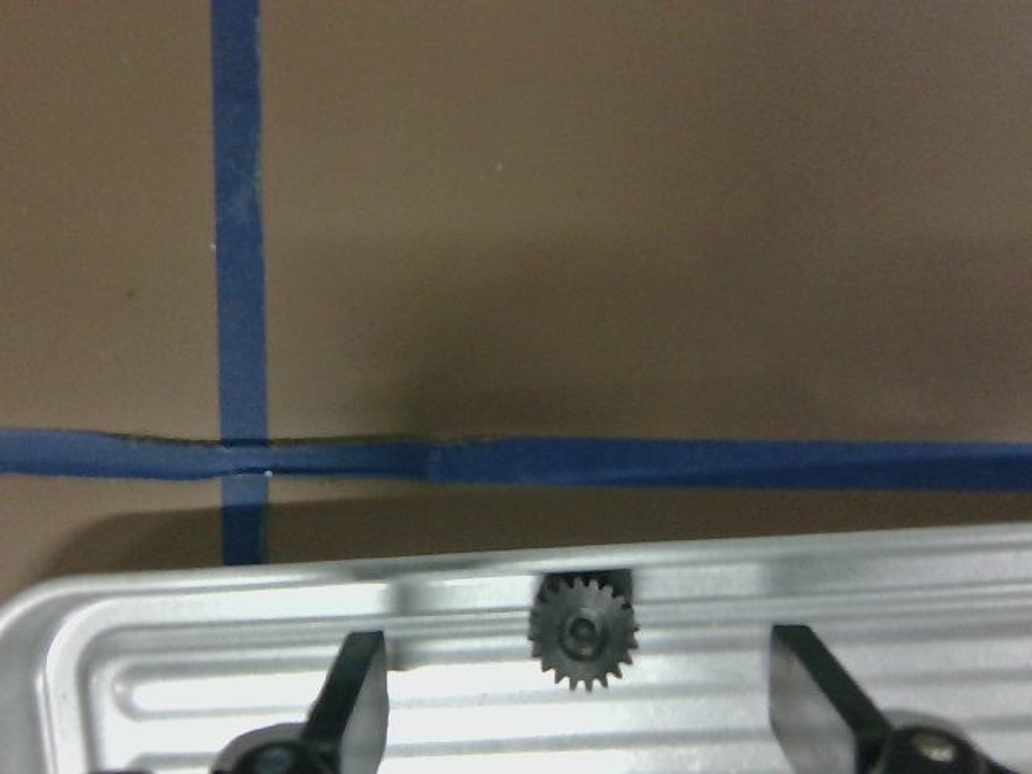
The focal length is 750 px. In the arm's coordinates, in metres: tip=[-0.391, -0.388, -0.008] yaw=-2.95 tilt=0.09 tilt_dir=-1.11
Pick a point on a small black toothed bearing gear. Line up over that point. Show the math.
Small black toothed bearing gear: at (582, 620)
Where the gripper would land: (574, 657)
Offset right in the image: about 0.001 m
Offset up in the image: about 0.012 m
Image right, in the arm's axes = (cos(yaw), sin(yaw)) = (cos(-2.95), sin(-2.95)) = (-0.982, -0.190)
Image up, in the arm's axes = (-sin(yaw), cos(yaw)) = (0.190, -0.982)
Move = offset right * image right + offset up * image up = 0.001 * (-0.982, -0.190) + 0.012 * (0.190, -0.982) = (0.001, -0.012) m
Target = tip + move = (-0.391, -0.388) + (0.001, -0.012) = (-0.390, -0.400) m
Length of the move = sqrt(0.001^2 + (-0.012)^2) = 0.012 m
Already lined up (within 0.02 m)? 0.012 < 0.02, so yes
